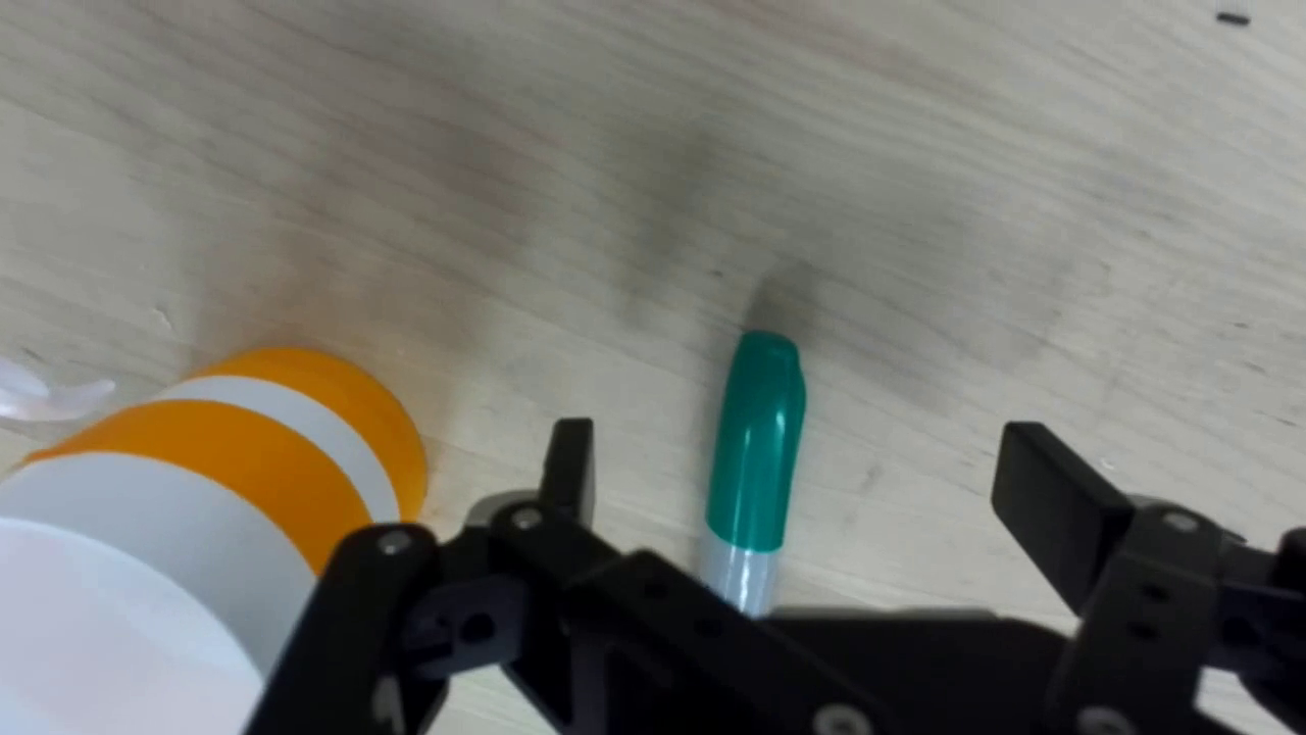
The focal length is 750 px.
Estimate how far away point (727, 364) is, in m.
0.184
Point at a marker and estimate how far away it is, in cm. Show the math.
Location: (759, 430)
Endpoints: (713, 466), (791, 479)
Size in the image = sqrt((791 - 713)^2 + (479 - 466)^2) = 79 px
True size ≈ 1.8 cm
Distance from the camera = focal length * true size / size in the image = 750 * 1.8 / 79 = 17.1 cm
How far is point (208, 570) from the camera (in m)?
0.116
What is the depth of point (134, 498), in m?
0.118
